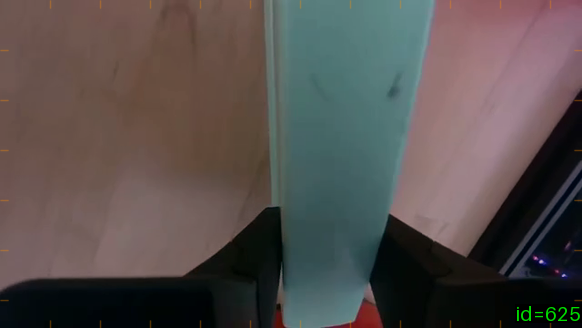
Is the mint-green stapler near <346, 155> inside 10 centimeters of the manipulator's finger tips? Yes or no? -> Yes.
